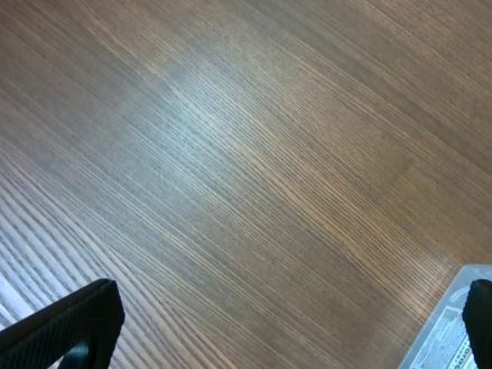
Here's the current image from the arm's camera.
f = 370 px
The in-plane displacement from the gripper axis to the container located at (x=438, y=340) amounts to 0.105 m to the right and 0.158 m down.
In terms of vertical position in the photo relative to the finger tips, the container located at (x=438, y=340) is further down.
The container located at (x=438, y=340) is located 0.221 m from the end effector's fingertips.
